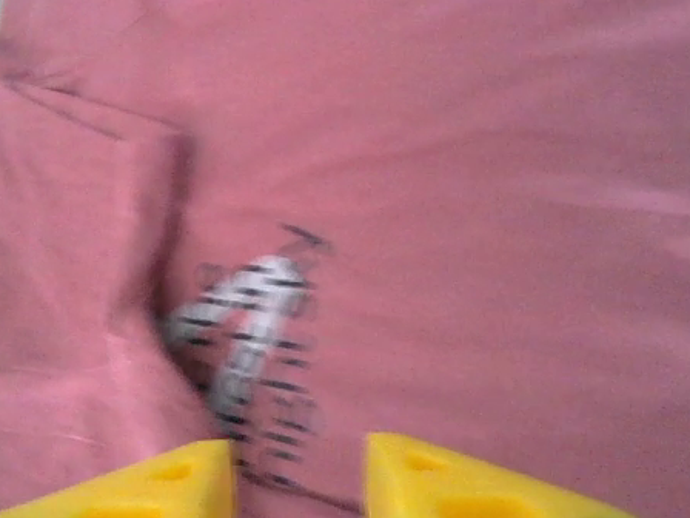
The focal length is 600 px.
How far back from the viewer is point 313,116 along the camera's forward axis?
231mm

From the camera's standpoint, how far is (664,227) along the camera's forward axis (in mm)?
172

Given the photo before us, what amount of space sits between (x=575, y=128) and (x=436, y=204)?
0.156 feet

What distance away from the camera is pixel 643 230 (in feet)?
0.572

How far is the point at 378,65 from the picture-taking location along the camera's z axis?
0.723 ft

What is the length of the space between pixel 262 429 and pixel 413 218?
0.097 meters

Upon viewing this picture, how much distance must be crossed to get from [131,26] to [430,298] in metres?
0.207

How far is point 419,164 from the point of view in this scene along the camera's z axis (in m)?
0.208

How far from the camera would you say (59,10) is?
322mm

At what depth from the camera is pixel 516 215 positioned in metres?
0.191

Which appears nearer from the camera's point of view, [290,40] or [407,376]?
[407,376]

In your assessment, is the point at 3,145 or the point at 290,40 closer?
the point at 290,40

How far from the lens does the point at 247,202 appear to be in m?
0.241

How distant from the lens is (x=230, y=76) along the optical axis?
0.254 m

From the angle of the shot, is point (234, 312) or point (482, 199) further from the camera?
point (234, 312)

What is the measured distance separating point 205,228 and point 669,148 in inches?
6.62

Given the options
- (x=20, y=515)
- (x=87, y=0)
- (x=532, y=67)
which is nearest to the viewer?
(x=20, y=515)

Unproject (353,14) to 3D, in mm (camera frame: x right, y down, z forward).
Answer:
(3, -94, 228)

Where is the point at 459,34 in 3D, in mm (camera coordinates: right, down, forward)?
(39, -77, 207)

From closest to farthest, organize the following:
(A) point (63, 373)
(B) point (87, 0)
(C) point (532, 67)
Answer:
(C) point (532, 67), (A) point (63, 373), (B) point (87, 0)

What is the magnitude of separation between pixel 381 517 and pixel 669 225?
0.129 m

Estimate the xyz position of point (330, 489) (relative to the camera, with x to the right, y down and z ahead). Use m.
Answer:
(-0.005, 0.079, 0.210)

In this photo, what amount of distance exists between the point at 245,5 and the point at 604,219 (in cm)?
17.1
